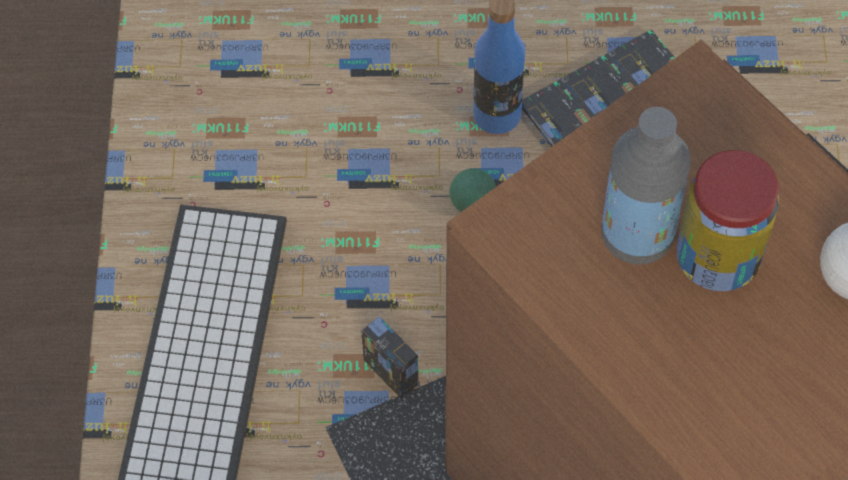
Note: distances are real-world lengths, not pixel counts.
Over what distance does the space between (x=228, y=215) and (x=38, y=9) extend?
1.447 m

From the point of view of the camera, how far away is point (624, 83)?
2.417 metres

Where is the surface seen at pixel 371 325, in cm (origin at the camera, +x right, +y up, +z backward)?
(-5.9, -9.6, -218.4)

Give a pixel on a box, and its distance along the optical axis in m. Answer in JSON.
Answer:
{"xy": [390, 357], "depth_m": 2.165}

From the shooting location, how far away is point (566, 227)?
1.691 m

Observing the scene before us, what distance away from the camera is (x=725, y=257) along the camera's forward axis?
1.601 meters

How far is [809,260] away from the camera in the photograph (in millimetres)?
1674

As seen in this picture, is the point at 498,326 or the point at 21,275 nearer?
the point at 498,326

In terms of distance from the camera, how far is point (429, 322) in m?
2.275

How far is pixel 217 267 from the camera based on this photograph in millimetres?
2293

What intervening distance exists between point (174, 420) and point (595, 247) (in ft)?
2.303

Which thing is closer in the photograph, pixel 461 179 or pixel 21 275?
pixel 461 179

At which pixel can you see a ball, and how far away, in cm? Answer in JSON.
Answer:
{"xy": [470, 187], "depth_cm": 229.9}

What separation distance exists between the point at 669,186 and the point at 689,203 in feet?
0.104

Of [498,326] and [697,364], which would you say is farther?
[498,326]

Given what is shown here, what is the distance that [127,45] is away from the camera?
2.467 meters

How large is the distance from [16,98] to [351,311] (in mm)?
1454

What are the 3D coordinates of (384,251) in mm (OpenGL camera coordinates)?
(-47, -14, -2321)

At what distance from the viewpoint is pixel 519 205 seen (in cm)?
170.2
